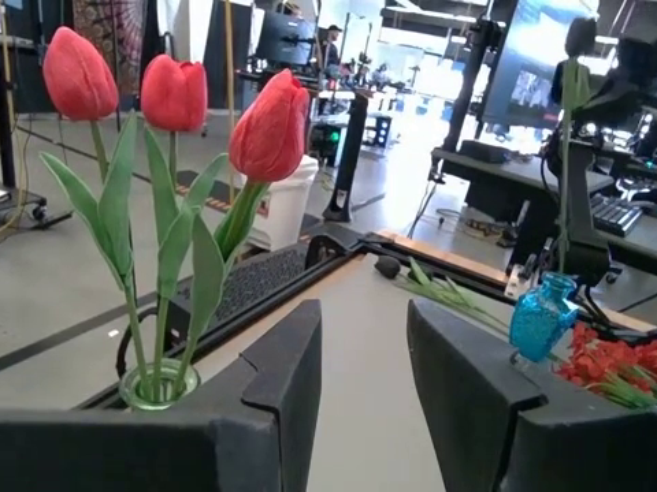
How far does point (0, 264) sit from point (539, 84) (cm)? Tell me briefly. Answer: Just about 251.3 centimetres.
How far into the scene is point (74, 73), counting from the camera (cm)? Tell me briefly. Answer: Close to 23.2 centimetres.
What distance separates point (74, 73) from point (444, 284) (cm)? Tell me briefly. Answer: About 68.1 centimetres apart.
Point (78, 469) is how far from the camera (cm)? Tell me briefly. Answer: About 3.5 centimetres.
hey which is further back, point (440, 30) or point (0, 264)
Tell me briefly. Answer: Probably point (440, 30).
